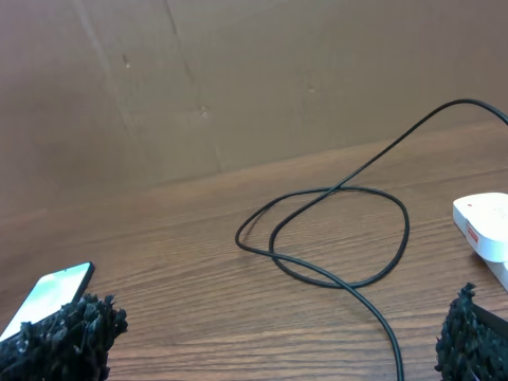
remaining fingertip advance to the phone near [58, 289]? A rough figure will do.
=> 10 inches
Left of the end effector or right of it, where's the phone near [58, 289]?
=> Left
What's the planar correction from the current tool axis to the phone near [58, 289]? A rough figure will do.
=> 11 inches left and 9 inches down
